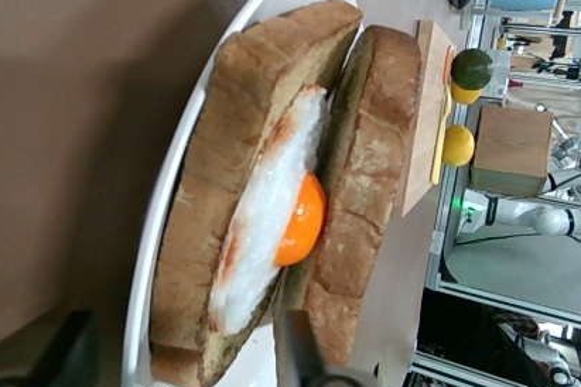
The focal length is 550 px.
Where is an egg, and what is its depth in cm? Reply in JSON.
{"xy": [265, 212], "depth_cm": 15.7}
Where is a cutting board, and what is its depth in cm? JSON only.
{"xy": [434, 43], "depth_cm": 67.6}
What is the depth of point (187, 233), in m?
0.146
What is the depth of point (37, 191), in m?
0.140
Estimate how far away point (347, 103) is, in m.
0.195
